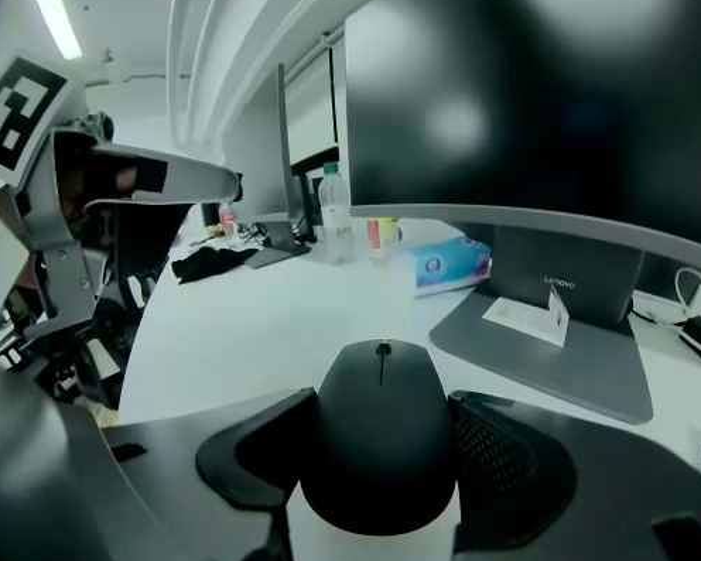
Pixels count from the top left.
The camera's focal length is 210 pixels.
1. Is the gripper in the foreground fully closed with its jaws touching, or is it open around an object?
Open around a held object
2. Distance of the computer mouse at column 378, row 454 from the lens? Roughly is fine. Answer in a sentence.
From the lens, the computer mouse at column 378, row 454 is about 0.07 m away.
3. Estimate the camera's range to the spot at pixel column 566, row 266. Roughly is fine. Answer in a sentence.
The photo places the spot at pixel column 566, row 266 at a depth of 0.16 m.
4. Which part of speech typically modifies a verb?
An adverb typically modifies a verb.
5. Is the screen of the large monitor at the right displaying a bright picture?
No, it is dark.
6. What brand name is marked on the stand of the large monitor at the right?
Lenovo
